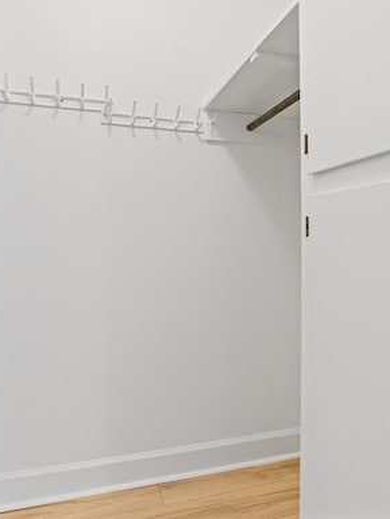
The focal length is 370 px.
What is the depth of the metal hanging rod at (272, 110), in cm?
167.6
